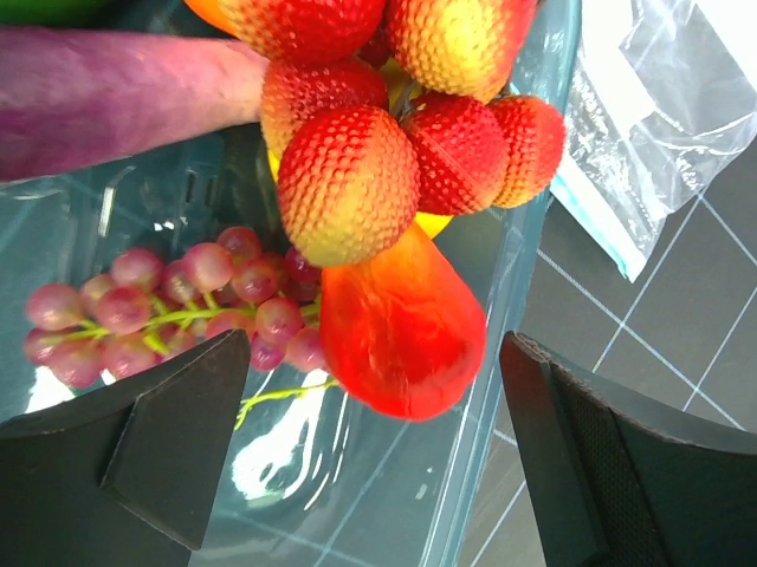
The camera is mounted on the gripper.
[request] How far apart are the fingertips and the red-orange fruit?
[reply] 0.012 m
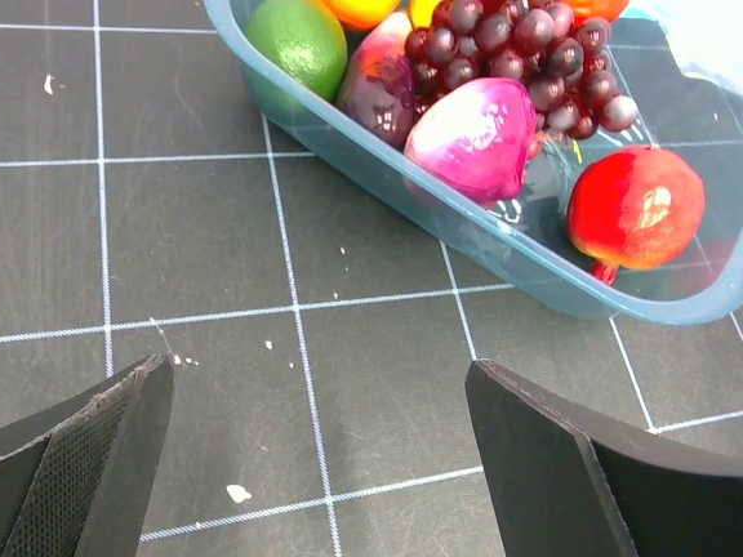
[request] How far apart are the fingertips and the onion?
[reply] 0.169 m
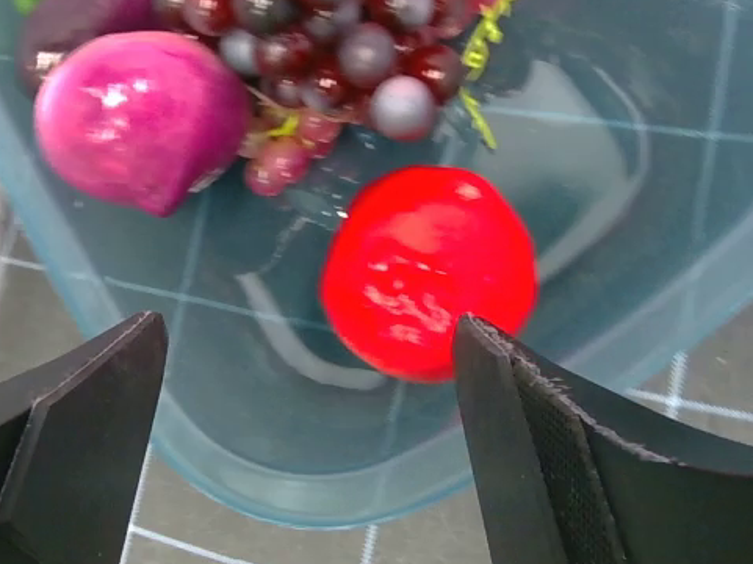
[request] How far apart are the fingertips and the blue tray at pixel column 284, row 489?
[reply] 0.065 m
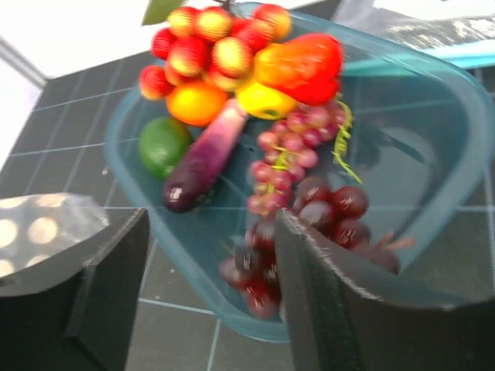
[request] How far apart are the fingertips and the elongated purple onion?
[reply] 0.231 m
